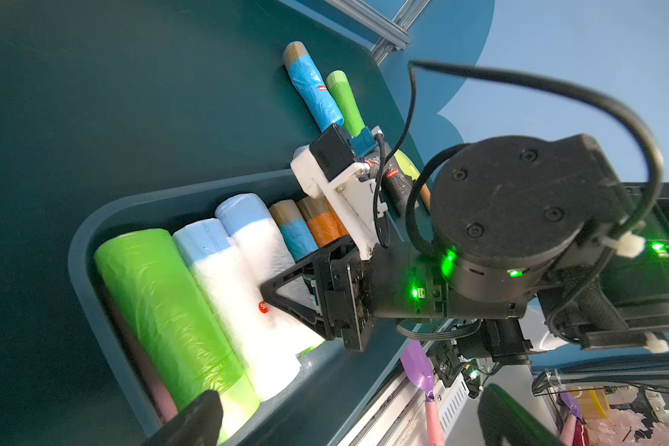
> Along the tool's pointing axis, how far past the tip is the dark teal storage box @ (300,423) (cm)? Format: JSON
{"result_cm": 9.4}
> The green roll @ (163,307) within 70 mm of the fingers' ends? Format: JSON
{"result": false}
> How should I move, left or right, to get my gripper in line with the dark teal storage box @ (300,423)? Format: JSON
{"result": "left"}
